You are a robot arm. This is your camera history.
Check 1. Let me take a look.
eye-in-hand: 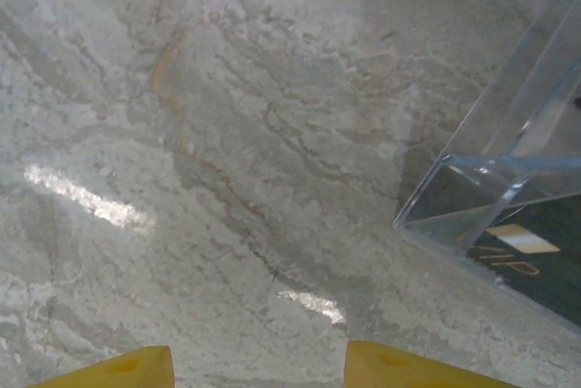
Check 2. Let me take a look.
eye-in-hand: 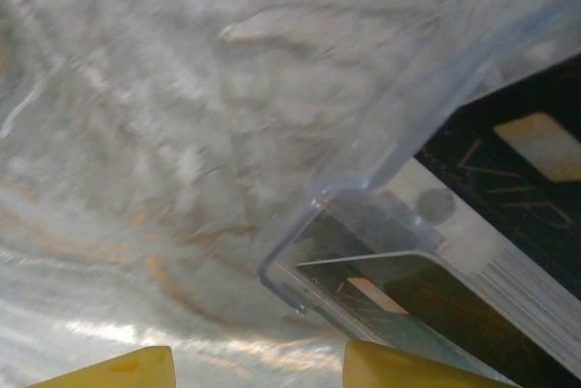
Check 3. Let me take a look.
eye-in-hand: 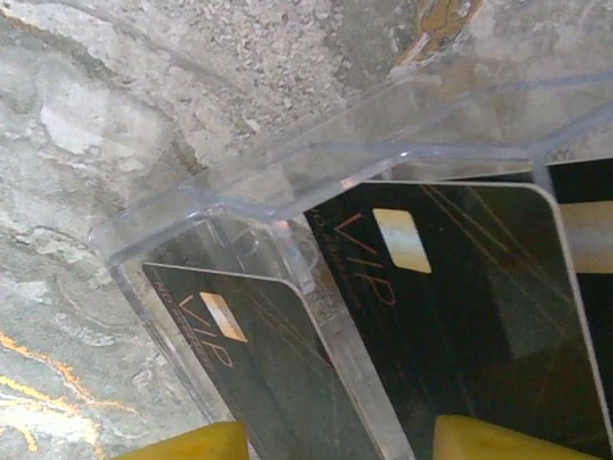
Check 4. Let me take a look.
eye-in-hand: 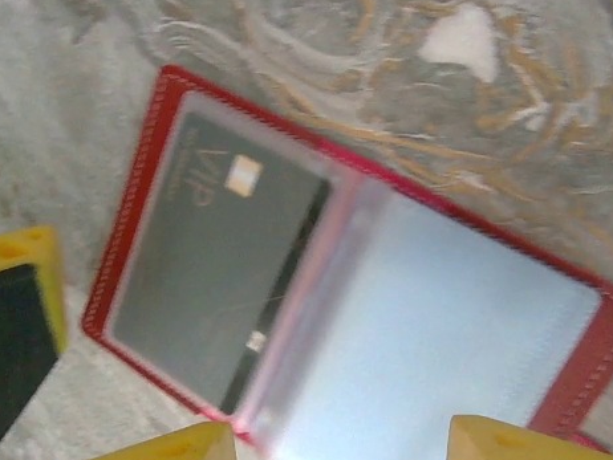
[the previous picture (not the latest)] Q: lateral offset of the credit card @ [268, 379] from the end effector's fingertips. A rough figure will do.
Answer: Left by 14 millimetres
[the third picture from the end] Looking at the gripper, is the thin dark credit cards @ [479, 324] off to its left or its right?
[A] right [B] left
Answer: A
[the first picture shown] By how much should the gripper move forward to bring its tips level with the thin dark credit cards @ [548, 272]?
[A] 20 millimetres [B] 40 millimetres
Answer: A
